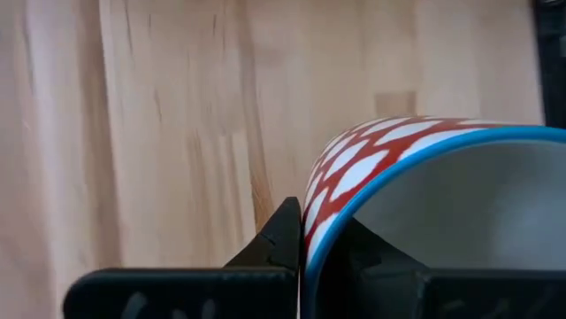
I want to know how far the spot at (124, 142) is from the camera. I need it in centimeters. -> The spot at (124, 142) appears at a camera distance of 18.7 centimeters.
How far does the spot at (76, 29) lie from the point of view of this shot in centimeters? -> In camera coordinates, the spot at (76, 29) has a depth of 18.5 centimeters.
I want to know how far the spot at (174, 136) is from the camera. I need it in centimeters. -> The spot at (174, 136) lies at roughly 19.0 centimeters from the camera.
